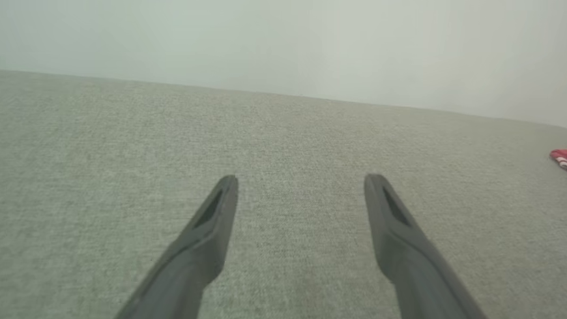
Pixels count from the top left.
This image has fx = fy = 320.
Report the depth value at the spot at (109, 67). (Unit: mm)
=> approx. 434 millimeters
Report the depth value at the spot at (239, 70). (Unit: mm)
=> approx. 480 millimeters
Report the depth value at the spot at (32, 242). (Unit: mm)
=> approx. 126 millimeters
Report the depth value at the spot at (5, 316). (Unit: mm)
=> approx. 102 millimeters
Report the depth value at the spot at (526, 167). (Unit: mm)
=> approx. 304 millimeters
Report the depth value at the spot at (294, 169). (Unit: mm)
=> approx. 204 millimeters
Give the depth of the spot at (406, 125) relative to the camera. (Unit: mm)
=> approx. 330 millimeters
